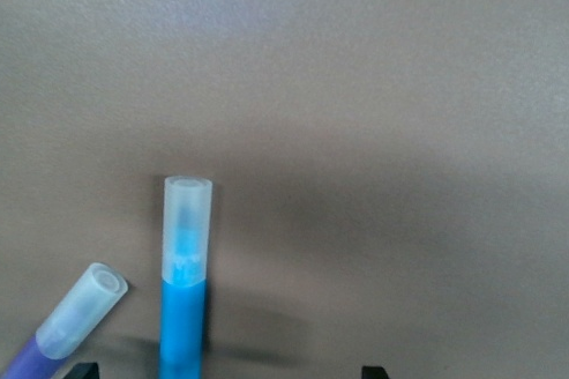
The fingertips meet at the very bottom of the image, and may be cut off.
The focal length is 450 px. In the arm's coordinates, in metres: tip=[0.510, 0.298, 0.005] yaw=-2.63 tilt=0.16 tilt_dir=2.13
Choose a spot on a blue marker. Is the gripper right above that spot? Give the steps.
Blue marker: at (186, 194)
Spot straight below the gripper: (236, 363)
Gap right in the picture ≈ -0.014 m
Gap up in the picture ≈ 0.069 m
Picture right, in the arm's axes = (cos(yaw), sin(yaw)) = (cos(-2.63), sin(-2.63)) = (-0.872, -0.490)
Picture up, in the arm's axes = (-sin(yaw), cos(yaw)) = (0.490, -0.872)
Move = gap right · picture right + gap up · picture up = -0.014 · (-0.872, -0.490) + 0.069 · (0.490, -0.872) = (0.046, -0.053) m
New position = tip + move = (0.510, 0.298) + (0.046, -0.053) = (0.556, 0.245) m
Length of the move = √(0.046² + (-0.053)²) = 0.070 m
Lined up (within 0.02 m)? 0.070 ≥ 0.02, so no
